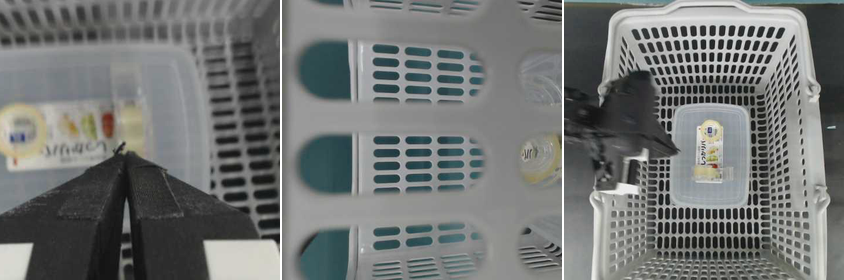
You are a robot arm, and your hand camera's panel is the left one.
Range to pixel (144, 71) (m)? About 0.361 meters.
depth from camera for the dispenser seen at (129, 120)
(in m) About 0.323 meters.
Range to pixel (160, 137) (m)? That's 0.349 meters.
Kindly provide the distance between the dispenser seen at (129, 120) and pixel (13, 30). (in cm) Best guess: 19.4 centimeters.
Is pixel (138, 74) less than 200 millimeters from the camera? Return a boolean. False
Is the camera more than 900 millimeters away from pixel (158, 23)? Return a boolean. False
